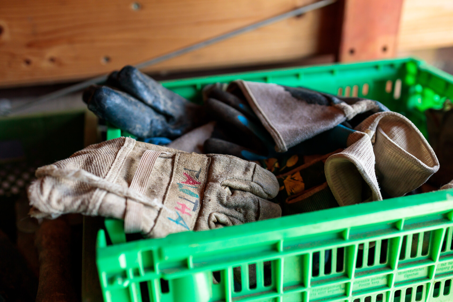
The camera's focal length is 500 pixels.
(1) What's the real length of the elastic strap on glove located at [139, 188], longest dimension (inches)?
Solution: Approximately 2.9 inches.
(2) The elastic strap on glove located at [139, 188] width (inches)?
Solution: Approximately 0.5 inches.
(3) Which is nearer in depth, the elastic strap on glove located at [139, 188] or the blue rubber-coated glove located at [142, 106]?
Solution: The elastic strap on glove.
